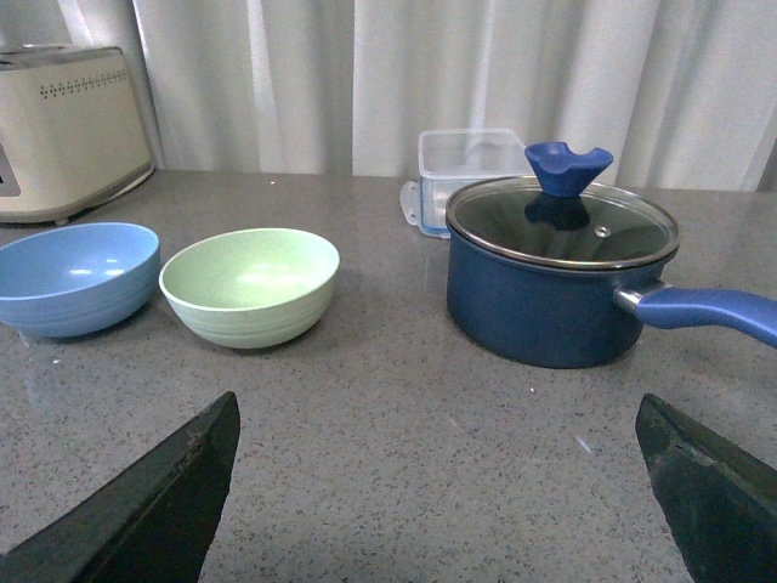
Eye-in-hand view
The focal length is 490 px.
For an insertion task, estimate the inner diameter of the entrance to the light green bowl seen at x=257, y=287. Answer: 128 millimeters
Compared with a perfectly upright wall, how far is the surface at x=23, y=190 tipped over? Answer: 1°
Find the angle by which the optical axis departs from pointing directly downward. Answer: 60°
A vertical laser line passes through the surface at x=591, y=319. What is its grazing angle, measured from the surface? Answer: 5°
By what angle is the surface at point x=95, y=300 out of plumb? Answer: 13°
